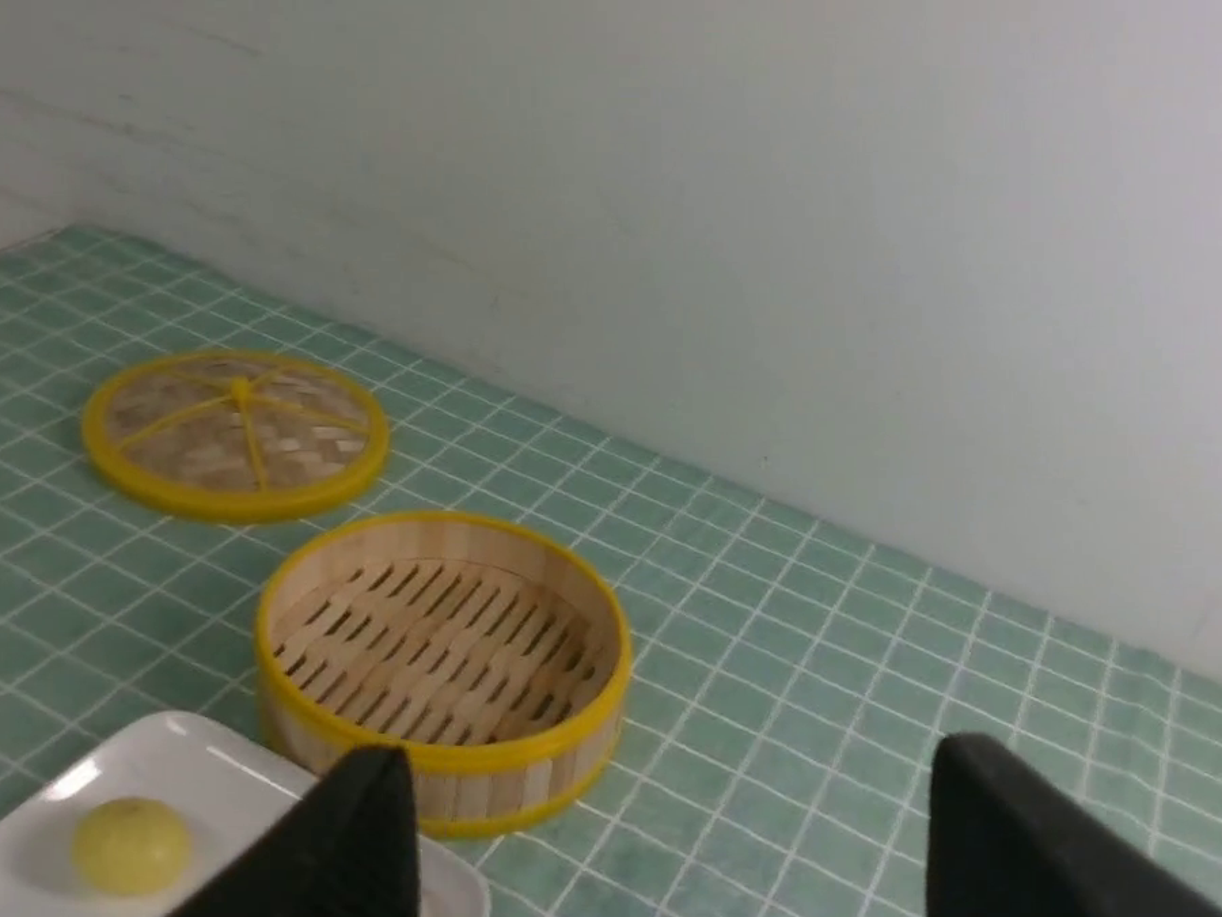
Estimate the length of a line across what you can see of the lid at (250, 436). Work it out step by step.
Real span ≈ 22.1 cm
Opposite edges: (84, 436), (387, 436)
Apparent span = 387 - 84 = 303 px
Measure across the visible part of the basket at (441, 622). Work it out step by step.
Real span ≈ 23.3 cm
Opposite edges: (277, 572), (612, 752)
Apparent span = sqrt((612 - 277)^2 + (752 - 572)^2) = 380 px
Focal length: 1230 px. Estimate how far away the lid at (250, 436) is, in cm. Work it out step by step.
Depth = focal length * real span / apparent span = 1230 * 22.1 / 303 = 89.7 cm
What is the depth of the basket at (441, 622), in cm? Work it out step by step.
Depth = focal length * real span / apparent span = 1230 * 23.3 / 380 = 75.4 cm
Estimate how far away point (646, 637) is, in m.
0.87
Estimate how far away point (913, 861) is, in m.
0.73
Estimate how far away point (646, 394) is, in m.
1.05
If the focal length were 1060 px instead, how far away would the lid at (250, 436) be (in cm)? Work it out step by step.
Depth = focal length * real span / apparent span = 1060 * 22.1 / 303 = 77.3 cm
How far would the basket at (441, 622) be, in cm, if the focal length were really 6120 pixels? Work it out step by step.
Depth = focal length * real span / apparent span = 6120 * 23.3 / 380 = 375.3 cm
